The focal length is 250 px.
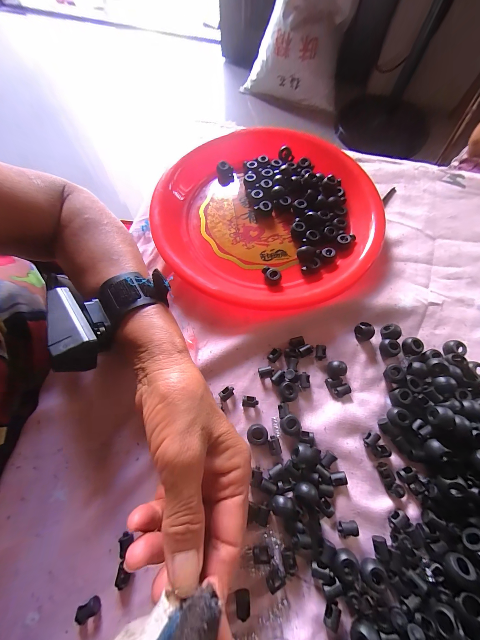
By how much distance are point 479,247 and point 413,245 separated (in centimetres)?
7.7

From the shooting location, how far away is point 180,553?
13.0cm

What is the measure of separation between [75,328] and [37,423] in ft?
0.336

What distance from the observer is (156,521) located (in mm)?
157

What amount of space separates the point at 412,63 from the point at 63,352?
1398mm

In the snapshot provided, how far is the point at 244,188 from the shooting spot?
0.314m

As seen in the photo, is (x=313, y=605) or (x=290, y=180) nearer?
(x=313, y=605)

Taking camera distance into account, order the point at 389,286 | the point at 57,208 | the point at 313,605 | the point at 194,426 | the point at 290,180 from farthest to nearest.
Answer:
1. the point at 290,180
2. the point at 389,286
3. the point at 57,208
4. the point at 313,605
5. the point at 194,426

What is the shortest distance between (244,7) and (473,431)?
169.0cm

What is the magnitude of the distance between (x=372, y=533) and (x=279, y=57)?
1.455 m

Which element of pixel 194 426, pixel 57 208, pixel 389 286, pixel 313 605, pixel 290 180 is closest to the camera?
pixel 194 426

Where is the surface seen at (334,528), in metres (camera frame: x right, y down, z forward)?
(0.074, 0.163, 0.193)

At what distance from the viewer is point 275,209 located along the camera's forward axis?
0.988 ft

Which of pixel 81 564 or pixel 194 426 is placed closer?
pixel 194 426

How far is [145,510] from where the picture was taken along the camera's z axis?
0.156m

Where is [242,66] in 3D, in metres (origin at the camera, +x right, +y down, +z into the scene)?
(0.010, -1.264, 1.236)

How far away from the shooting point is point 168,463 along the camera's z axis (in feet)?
0.448

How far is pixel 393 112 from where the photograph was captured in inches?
41.81

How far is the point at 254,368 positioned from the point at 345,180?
258mm

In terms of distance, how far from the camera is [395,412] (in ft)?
0.712

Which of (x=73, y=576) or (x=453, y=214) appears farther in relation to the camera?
(x=453, y=214)

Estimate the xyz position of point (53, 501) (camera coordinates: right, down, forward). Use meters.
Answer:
(-0.149, 0.146, 0.198)

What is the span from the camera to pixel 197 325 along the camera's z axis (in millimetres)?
255
